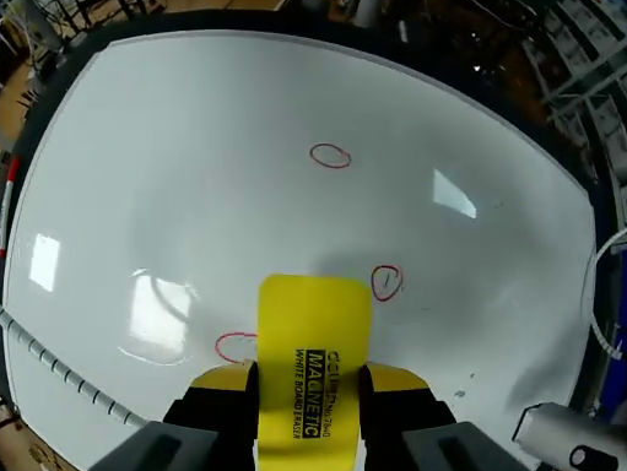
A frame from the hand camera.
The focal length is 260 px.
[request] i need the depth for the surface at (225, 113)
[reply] 207 millimetres
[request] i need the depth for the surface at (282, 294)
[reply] 100 millimetres
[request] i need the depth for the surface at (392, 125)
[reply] 223 millimetres
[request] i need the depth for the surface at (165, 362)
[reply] 165 millimetres
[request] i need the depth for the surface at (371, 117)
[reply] 222 millimetres
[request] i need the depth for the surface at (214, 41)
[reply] 225 millimetres
